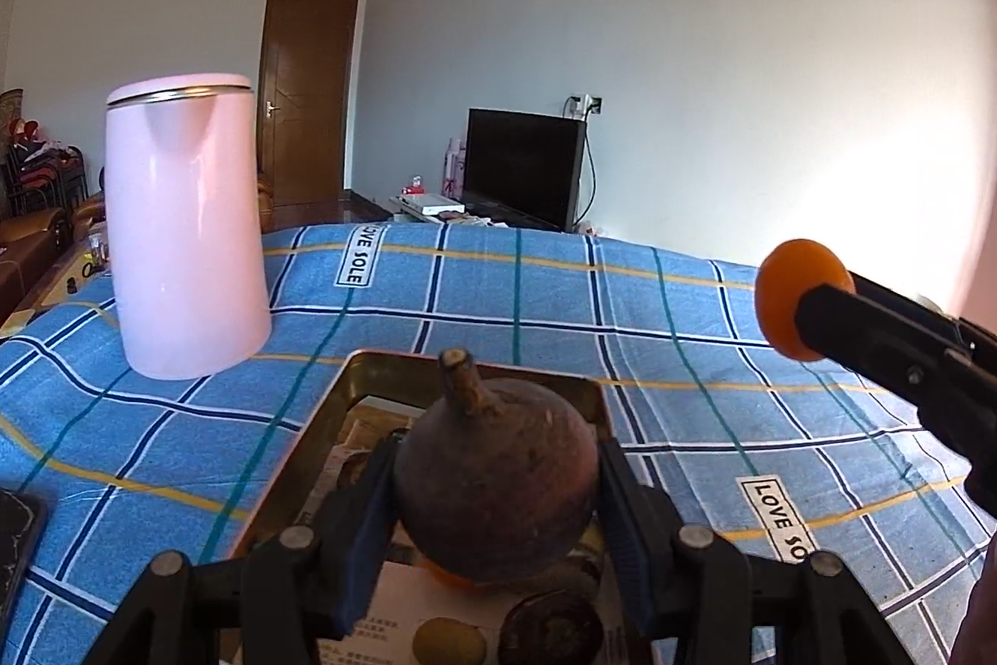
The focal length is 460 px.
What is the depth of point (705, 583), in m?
0.062
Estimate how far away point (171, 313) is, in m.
0.263
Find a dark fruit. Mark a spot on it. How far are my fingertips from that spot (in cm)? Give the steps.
Where the fingertips would meet: at (495, 452), depth ≈ 13.1 cm
Dark fruit: at (497, 477), depth ≈ 8.6 cm
Ahead = object depth - fingertip depth = 8.6 - 13.1 = -4.5 cm
Right of the fingertips ≈ 0.1 cm
Down from the fingertips ≈ -0.7 cm
Straight-line distance = sqrt(ahead^2 + right^2 + down^2) = sqrt((-4.5)^2 + 0.1^2 + (-0.7)^2) = 4.6 cm
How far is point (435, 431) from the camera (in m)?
0.094
